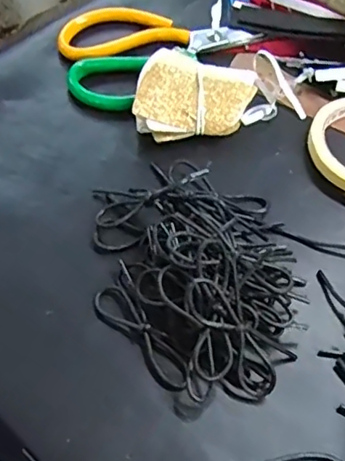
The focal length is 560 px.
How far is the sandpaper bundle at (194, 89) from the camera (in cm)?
39.5
